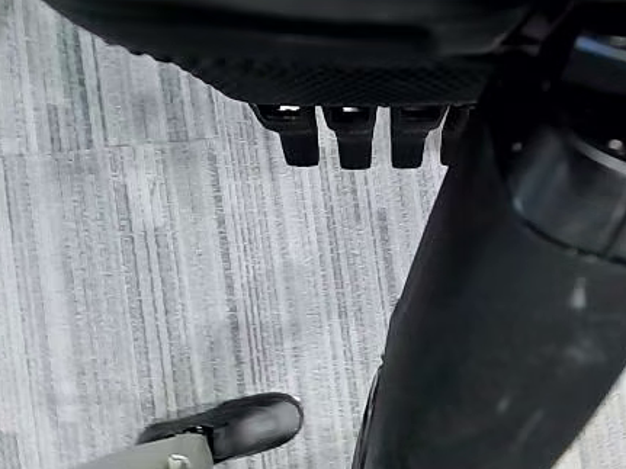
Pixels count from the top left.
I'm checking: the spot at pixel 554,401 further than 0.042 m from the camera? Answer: Yep.
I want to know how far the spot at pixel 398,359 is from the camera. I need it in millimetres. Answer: I'd estimate 70 mm.
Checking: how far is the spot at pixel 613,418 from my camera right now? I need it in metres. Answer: Depth: 0.581 m.
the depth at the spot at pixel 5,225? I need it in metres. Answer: About 0.610 m.
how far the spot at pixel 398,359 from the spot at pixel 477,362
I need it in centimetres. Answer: Best guess: 1.4 cm.
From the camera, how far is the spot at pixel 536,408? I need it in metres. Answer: It's roughly 0.058 m from the lens.
